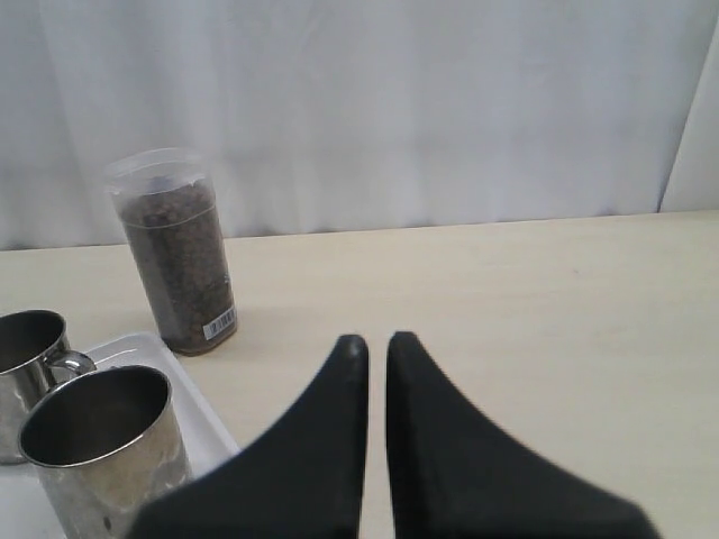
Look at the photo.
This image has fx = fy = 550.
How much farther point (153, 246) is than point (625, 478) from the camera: 10.1cm.
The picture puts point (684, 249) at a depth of 60.8cm.
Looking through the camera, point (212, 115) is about 64.5cm away.
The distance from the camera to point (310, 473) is 6.4cm.
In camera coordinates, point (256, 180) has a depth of 68.7cm.
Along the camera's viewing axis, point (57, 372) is 38.6cm out.
